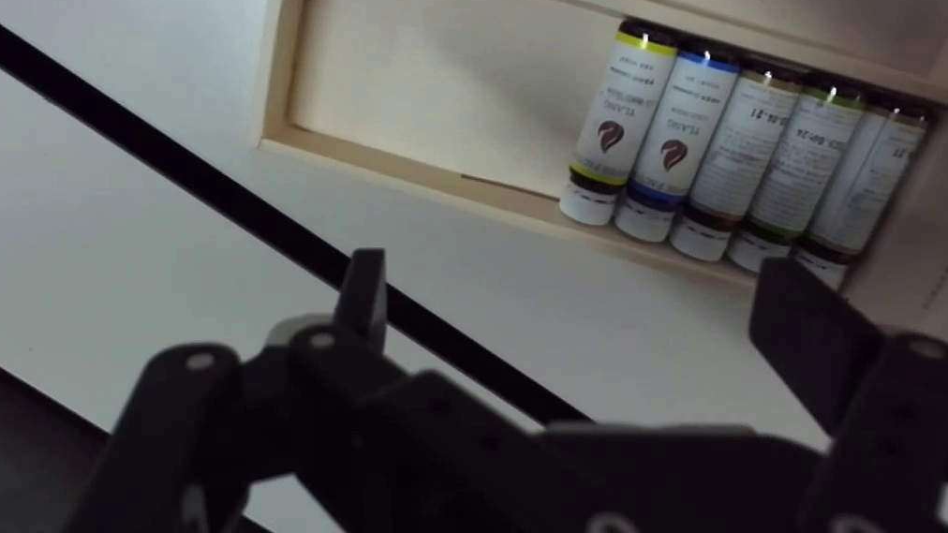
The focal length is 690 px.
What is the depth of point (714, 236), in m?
0.274
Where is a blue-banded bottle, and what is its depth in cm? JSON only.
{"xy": [677, 125], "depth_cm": 26.1}
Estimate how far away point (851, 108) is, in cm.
25.2
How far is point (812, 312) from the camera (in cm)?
13.6
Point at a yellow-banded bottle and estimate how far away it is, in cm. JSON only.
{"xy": [620, 112], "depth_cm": 26.1}
